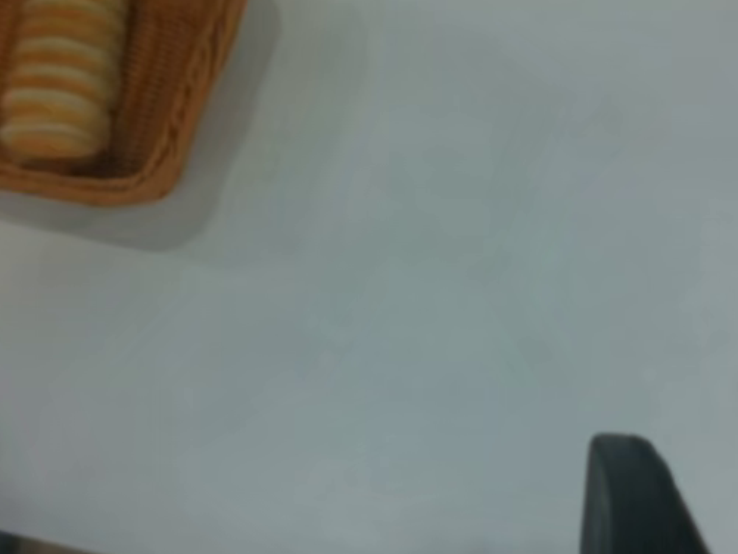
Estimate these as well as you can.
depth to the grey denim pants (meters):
Grey denim pants not visible.
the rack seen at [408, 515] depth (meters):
Can't see any rack.
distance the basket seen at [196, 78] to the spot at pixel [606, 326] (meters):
0.29
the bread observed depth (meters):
0.55
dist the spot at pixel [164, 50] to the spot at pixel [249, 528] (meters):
0.32
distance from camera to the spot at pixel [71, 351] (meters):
0.56
